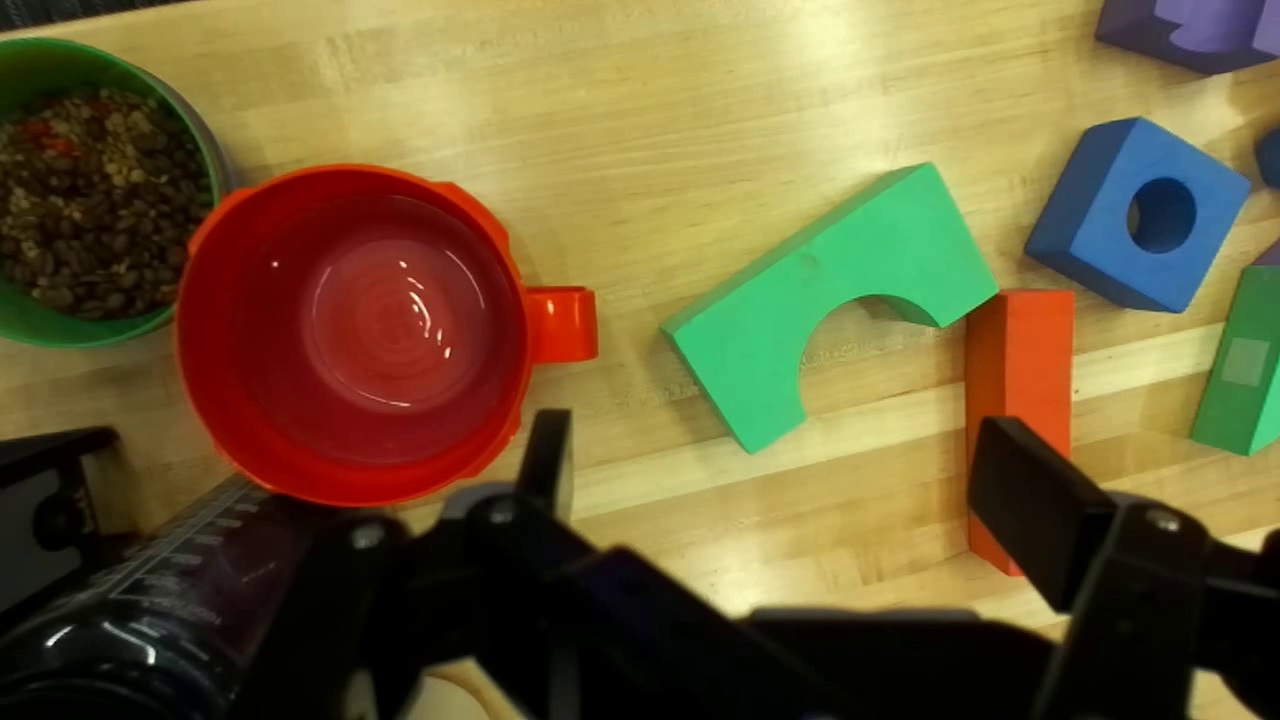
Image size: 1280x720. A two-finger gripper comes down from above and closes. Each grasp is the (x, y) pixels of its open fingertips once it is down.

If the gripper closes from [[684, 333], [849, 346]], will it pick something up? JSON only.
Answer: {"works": false, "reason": "finger_hits_object"}

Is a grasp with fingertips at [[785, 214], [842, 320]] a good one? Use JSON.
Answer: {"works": true}

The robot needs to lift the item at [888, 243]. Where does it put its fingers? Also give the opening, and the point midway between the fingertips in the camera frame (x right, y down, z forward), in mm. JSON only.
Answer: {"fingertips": [[769, 226], [827, 323]], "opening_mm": 60, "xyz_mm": [82, -44, 379]}

